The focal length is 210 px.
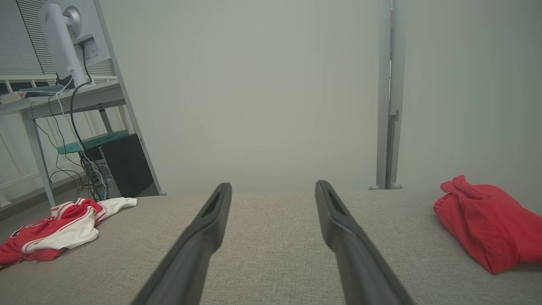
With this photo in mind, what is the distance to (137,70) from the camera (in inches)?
31.64

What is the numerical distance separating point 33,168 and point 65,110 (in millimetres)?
1581

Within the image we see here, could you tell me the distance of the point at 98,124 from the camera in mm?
2568

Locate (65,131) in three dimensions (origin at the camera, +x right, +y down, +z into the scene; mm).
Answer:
(-2275, -421, 2262)

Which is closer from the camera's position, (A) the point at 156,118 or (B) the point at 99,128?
(A) the point at 156,118

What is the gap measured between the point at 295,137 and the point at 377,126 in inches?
10.63

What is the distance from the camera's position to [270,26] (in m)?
0.649

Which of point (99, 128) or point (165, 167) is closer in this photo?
point (165, 167)

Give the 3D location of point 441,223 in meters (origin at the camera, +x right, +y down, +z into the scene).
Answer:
(0.274, 0.087, 0.330)

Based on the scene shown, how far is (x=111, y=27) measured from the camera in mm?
762

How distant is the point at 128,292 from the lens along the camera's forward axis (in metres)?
0.285

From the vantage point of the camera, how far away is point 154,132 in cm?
89.2

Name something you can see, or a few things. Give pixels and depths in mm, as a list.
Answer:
- red garment (482, 220): 253 mm
- desk (64, 99): 978 mm

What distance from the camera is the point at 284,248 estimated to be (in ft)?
1.050

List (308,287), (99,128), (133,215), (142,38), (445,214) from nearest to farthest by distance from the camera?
(308,287) < (445,214) < (133,215) < (142,38) < (99,128)

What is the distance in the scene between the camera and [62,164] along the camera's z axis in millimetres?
2180

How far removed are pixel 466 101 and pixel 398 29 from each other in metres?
0.288

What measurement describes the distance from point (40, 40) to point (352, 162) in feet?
10.567
